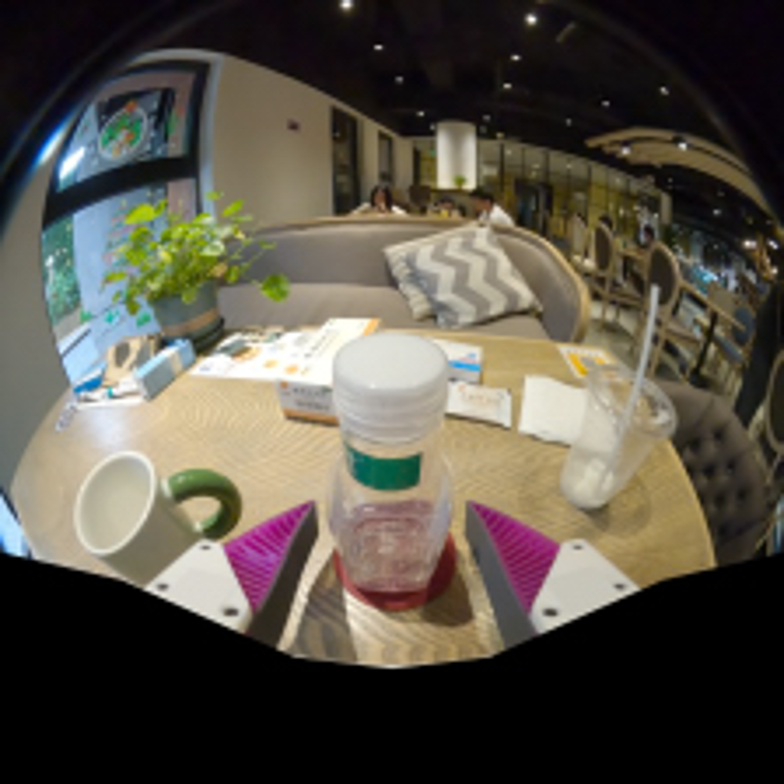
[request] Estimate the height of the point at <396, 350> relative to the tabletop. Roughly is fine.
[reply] approx. 166 mm
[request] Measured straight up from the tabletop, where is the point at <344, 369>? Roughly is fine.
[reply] approx. 166 mm
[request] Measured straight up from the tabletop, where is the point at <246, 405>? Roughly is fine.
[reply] approx. 0 mm
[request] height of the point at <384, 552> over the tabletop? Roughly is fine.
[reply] approx. 79 mm
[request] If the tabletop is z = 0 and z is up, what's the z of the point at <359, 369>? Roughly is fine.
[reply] approx. 166 mm
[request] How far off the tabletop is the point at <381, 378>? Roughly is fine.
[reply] approx. 166 mm
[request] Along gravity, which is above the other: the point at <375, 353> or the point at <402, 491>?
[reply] the point at <375, 353>
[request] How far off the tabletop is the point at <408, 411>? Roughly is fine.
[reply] approx. 158 mm
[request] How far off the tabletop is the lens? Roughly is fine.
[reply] approx. 218 mm
